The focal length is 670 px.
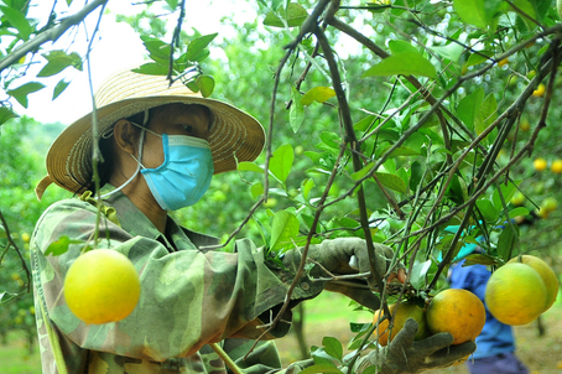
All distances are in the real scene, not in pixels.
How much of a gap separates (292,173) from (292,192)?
5.10 metres

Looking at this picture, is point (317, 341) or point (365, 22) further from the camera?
point (317, 341)

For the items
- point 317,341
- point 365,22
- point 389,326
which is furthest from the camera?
point 317,341

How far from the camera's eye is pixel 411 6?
4.90 ft

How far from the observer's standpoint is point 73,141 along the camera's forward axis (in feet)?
6.17

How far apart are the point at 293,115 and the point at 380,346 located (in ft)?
1.88

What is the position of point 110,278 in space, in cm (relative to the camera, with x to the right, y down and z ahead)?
(-18, 10, 70)

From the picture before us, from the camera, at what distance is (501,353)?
384cm

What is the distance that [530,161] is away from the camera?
17.2ft

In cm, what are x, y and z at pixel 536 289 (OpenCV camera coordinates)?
(41, 16, 110)

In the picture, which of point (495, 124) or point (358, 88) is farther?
point (358, 88)

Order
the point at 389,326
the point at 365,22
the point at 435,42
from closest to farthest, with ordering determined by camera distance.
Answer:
the point at 389,326 → the point at 435,42 → the point at 365,22

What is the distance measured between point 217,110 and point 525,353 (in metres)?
8.05

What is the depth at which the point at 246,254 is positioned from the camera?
1.31m

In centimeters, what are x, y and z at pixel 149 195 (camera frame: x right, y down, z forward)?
(-37, 2, 186)

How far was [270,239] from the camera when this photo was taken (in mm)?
1294

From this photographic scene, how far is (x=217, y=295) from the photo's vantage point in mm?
1259

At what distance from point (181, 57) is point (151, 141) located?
2.29 ft

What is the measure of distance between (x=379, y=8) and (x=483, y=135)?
389 millimetres

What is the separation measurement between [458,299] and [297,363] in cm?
54

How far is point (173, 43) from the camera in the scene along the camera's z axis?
1.05 meters

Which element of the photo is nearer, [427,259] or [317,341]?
[427,259]

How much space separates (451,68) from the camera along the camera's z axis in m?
1.17
